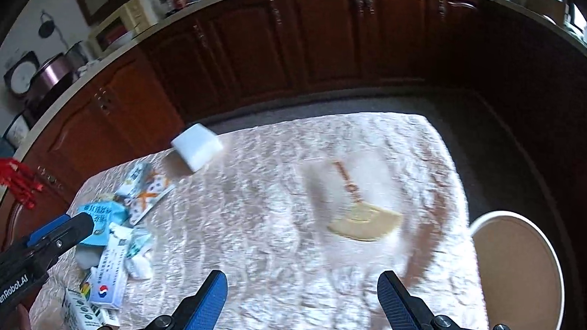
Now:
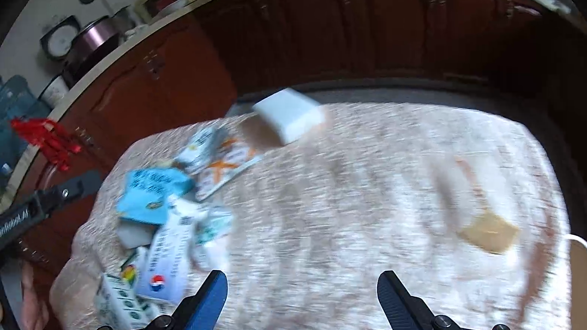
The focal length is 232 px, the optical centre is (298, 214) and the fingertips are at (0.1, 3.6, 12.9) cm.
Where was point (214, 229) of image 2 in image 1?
[138, 245]
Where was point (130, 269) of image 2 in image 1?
[86, 285]
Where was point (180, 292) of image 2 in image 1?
[119, 297]
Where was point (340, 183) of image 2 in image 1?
[230, 198]
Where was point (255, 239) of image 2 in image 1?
[170, 251]
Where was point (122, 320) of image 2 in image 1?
[79, 321]
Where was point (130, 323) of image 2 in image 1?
[85, 322]
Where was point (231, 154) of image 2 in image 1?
[152, 186]
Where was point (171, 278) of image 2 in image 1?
[112, 286]
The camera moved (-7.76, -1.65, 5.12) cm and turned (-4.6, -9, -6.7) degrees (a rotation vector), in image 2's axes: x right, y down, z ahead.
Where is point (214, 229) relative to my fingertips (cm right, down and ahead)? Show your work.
Same point in image 1: (138, 245)
Lens distortion: too large to triangulate
Estimated depth: about 23.1 cm
Right of the camera: about -8.7 cm
Down from the camera: about 1.6 cm
Offset = (right, down, depth) - fingertips = (-8.7, 1.6, 23.1) - (0.1, 3.6, 12.9) = (-8.8, -2.0, 10.2) cm
Between the fingers? no
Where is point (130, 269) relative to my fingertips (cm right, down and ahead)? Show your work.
Same point in image 1: (86, 285)
Lens distortion: too large to triangulate
Estimated depth: about 21.9 cm
Right of the camera: about -20.1 cm
Down from the camera: about 6.6 cm
Offset = (right, down, depth) - fingertips = (-20.1, 6.6, 21.9) - (0.1, 3.6, 12.9) = (-20.2, 3.0, 9.0) cm
Between the fingers? no
